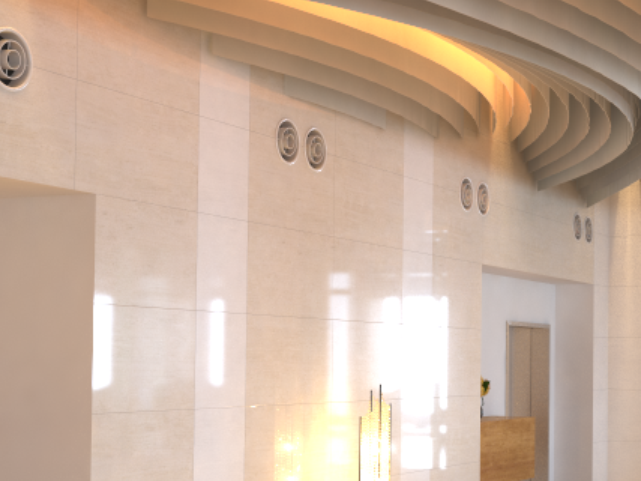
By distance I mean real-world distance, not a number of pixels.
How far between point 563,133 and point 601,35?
4051mm

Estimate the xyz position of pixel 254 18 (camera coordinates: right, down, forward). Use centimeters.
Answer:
(-41, -143, 890)

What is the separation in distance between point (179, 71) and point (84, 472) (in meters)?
2.66

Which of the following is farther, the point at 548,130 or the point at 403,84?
the point at 548,130

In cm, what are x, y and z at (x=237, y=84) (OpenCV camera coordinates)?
(-56, -107, 949)

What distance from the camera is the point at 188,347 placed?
888 cm

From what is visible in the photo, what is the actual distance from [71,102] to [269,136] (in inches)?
83.0

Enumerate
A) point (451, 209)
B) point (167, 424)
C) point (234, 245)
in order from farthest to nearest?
point (451, 209) → point (234, 245) → point (167, 424)

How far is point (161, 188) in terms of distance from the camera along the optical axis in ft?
28.6

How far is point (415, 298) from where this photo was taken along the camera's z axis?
38.7 ft

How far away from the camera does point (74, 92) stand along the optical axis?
8029 millimetres

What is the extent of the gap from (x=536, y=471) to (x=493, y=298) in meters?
2.69

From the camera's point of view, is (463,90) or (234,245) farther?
(463,90)

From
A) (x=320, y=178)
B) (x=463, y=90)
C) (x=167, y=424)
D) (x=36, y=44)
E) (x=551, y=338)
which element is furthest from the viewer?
(x=551, y=338)

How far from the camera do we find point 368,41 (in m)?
9.82

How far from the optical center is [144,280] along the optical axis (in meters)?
8.52

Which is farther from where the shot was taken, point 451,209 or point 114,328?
point 451,209

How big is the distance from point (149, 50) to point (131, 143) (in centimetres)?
63

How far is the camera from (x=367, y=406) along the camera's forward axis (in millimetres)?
10963

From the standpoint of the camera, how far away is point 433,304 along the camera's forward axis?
12.1 meters

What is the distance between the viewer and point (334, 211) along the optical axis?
10.6 meters

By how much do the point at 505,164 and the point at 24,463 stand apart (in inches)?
272

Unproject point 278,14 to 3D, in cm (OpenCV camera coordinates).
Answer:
(-27, -149, 906)
